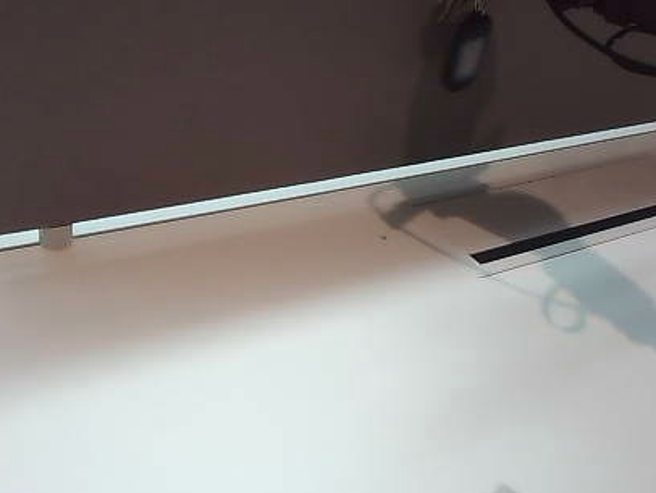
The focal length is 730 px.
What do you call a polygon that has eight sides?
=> An octagon
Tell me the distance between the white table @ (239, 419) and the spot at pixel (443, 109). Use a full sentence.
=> The direct distance between the white table @ (239, 419) and the spot at pixel (443, 109) works out to 364 mm.
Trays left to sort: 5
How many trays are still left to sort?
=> There are 5 trays left to sort.
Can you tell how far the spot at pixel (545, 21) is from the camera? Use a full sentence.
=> Looking through the camera, the spot at pixel (545, 21) is about 681 mm away.
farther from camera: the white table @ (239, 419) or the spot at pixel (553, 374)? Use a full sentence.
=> For the white table @ (239, 419) versus the spot at pixel (553, 374), the deeper object is the spot at pixel (553, 374).
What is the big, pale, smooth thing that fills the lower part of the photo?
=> A white tabletop
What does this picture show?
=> A tilted view of a pale surface with a black strip and shadows on it, next to a dark area with a few dark objects at the top.
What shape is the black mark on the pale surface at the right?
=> A long, thin strip
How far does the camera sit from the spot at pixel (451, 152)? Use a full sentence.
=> The distance between the lens and the spot at pixel (451, 152) is 719 mm.
